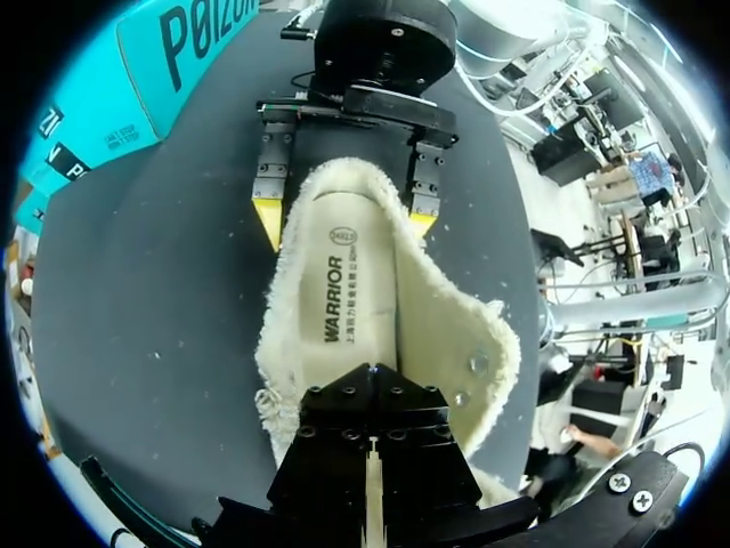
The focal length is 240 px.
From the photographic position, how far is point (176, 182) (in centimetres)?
13.6

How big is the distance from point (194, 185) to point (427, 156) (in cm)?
17.9

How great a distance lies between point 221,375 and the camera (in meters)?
0.132

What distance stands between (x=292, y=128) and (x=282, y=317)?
117mm

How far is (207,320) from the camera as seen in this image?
0.443 feet

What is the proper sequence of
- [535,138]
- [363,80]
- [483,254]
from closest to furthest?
[363,80] < [483,254] < [535,138]

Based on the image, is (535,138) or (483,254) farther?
(535,138)

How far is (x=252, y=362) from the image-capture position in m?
0.141

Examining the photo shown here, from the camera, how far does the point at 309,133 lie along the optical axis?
181mm

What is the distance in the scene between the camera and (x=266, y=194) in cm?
12.6

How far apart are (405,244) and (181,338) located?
16.2 centimetres

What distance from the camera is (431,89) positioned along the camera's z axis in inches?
10.03

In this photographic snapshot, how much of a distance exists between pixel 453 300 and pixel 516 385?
20.3cm

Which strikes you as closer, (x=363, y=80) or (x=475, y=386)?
(x=475, y=386)

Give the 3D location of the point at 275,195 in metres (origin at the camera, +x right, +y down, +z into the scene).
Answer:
(-0.057, -0.050, 0.128)

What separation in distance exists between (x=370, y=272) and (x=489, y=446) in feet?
0.764

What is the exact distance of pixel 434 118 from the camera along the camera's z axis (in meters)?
0.130

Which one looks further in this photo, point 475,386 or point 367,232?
point 367,232

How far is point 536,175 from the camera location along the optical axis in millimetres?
1617

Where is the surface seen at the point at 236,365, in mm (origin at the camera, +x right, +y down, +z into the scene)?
(-92, 58, 137)

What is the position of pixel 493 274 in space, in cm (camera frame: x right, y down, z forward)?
(12.3, -0.6, 22.4)

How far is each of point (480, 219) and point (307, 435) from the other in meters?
0.243

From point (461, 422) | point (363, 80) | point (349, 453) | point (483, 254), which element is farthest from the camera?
point (483, 254)
